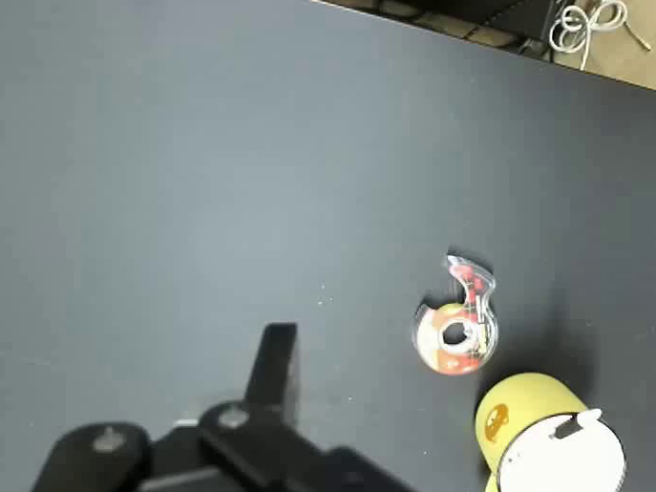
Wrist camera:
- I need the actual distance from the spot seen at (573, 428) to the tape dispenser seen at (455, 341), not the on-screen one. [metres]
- 0.112m
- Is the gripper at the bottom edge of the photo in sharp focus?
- No, the gripper looks blurry.
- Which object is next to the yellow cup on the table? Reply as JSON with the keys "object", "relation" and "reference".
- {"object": "tape dispenser", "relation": "next to", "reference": "yellow cup"}
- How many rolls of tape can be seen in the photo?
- Just one
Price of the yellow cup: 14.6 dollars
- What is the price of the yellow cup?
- The yellow cup costs 14.6 dollars.
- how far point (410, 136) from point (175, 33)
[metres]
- 0.178m
